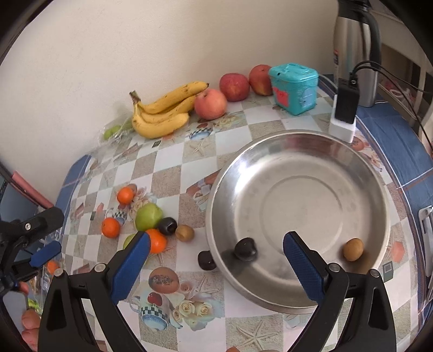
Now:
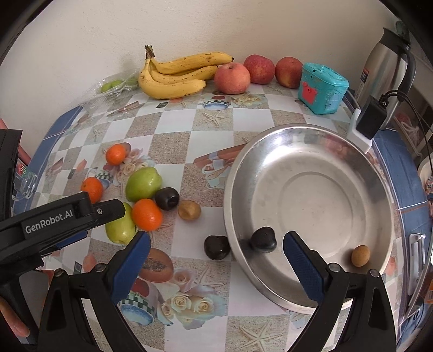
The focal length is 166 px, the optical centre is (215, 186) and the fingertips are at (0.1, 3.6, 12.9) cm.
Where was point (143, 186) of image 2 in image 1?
[147, 219]
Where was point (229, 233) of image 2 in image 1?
[211, 248]
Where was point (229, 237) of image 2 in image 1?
[211, 251]
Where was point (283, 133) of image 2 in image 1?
[257, 146]
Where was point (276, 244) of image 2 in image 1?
[257, 252]
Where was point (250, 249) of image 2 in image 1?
[234, 259]
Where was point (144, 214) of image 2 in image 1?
[151, 241]
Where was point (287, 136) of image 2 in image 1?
[262, 149]
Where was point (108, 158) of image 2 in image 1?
[119, 200]
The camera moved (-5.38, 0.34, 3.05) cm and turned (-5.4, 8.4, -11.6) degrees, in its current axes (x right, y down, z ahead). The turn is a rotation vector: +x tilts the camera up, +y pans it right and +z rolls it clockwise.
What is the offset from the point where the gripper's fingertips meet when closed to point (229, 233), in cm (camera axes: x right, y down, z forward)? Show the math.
Match in image 1: (211, 248)
Lens distortion: small
Without the rotation = (211, 248) rotated by (5.4, -8.4, 11.6) degrees = (176, 227)
Shift in x = 176 − 229 = -53 px
Pixels from centre = 176 − 215 = -39 px
Depth = (focal length × move right − pixels from centre × move ahead) ÷ shift = (166 × (-5.38) − (-39) × 3.05) ÷ (-53) = (-893.08 − (-118.95)) ÷ (-53) = -774.13 ÷ (-53) = 14.6 cm
Right of the camera ≈ 1.2 cm
Down from the camera ≈ 4.3 cm
Offset = (right, down, depth) − fingertips = (1.2, 4.3, 14.6) − (0.1, 3.6, 12.9) = (1.1, 0.7, 1.7) cm
Between the fingers? maybe
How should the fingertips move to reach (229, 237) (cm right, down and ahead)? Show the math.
Match in image 1: (211, 251)
Lens distortion: small
Without the rotation = (211, 251) rotated by (5.4, -8.4, 11.6) degrees = (176, 230)
Shift in x = 176 − 229 = -53 px
Pixels from centre = 176 − 215 = -39 px
Depth = (focal length × move right − pixels from centre × move ahead) ÷ shift = (166 × (-5.38) − (-39) × 3.05) ÷ (-53) = (-893.08 − (-118.95)) ÷ (-53) = -774.13 ÷ (-53) = 14.6 cm
Right of the camera = (x − centre x) × depth ÷ focal length = (229 − 215) × 14.6 ÷ 166 = 1.2 cm
Down from the camera = (y − centre y) × depth ÷ focal length = (237 − 186) × 14.6 ÷ 166 = 4.5 cm
Offset = (right, down, depth) − fingertips = (1.2, 4.5, 14.6) − (0.1, 3.6, 12.9) = (1.1, 0.9, 1.7) cm
Between the fingers? maybe
